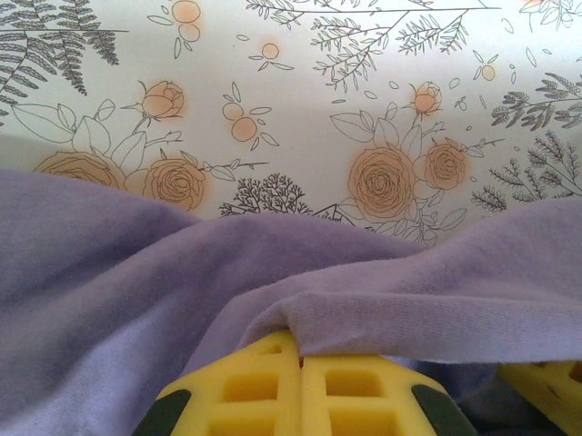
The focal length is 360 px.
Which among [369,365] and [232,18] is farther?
[232,18]

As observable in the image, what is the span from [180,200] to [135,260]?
1.59 inches

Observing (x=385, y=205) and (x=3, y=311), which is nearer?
(x=3, y=311)

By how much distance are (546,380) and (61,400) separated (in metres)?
0.16

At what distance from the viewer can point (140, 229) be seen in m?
0.14

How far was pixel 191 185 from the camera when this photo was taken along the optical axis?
0.17 metres

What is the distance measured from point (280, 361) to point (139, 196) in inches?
4.04

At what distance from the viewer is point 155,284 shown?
13.3cm

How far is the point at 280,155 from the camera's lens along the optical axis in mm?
177

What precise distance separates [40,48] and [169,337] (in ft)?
0.44

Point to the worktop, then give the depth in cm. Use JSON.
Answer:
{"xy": [299, 109], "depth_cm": 18.0}

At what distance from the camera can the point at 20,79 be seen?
0.15 meters

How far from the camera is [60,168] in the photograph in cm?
15.2

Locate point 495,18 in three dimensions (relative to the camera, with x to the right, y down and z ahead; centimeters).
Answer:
(12.1, -12.1, 21.1)

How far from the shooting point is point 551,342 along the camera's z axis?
3.16 inches

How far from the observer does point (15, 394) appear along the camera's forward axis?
112mm

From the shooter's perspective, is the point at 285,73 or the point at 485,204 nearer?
the point at 285,73

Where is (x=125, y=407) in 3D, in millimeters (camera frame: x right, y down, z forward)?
(-64, 72, 134)
